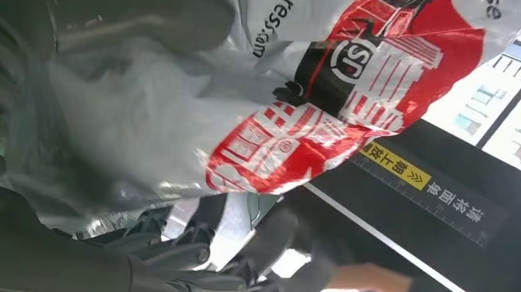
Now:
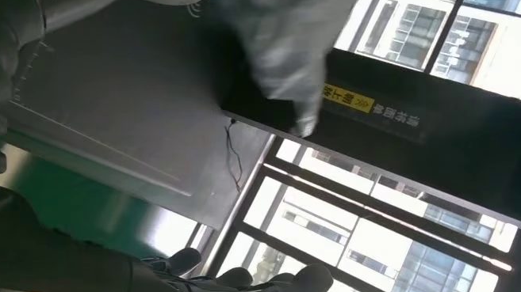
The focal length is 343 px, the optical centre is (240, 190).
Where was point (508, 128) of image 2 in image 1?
out of view
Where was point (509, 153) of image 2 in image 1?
out of view
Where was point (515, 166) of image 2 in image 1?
out of view
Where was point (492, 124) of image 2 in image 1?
out of view
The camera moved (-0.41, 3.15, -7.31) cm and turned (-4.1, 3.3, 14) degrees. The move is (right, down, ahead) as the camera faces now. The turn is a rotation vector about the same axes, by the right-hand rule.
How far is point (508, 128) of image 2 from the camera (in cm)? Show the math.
Match in image 1: out of view, so can't triangulate
Depth by eye ≈ 39.5 cm
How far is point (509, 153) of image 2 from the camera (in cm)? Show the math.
Match in image 1: out of view, so can't triangulate
Depth by eye ≈ 39.0 cm
